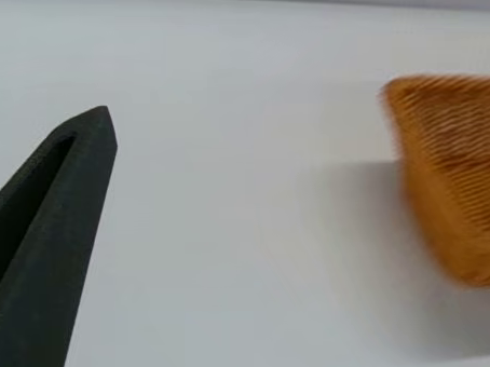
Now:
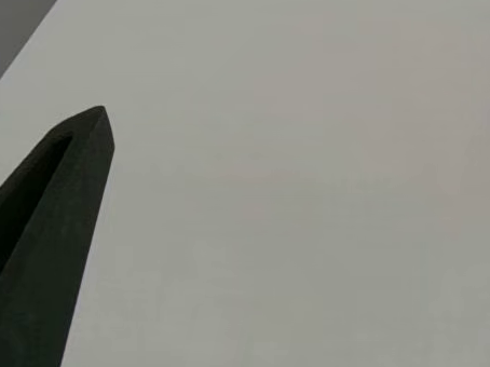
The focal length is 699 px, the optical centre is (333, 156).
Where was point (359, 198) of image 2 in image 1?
[102, 270]
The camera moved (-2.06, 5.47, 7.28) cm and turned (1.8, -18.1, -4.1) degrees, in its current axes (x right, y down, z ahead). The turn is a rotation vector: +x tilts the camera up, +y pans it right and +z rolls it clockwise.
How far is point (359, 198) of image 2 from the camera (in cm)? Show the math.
Match in image 1: (102, 270)
Lens distortion: small
Without the rotation = (102, 270) rotated by (-1.8, 18.1, 4.1) degrees = (322, 278)
Disparity in y = 278 − 198 = 80 px
Pixels from centre = 278 − 156 = 122 px
Depth = (focal length × move down − pixels from centre × move ahead) / disparity = (699 × 5.47 − 122 × 7.28) / 80 = (3823.53 − 888.16) / 80 = 2935.37 / 80 = 36.7 cm
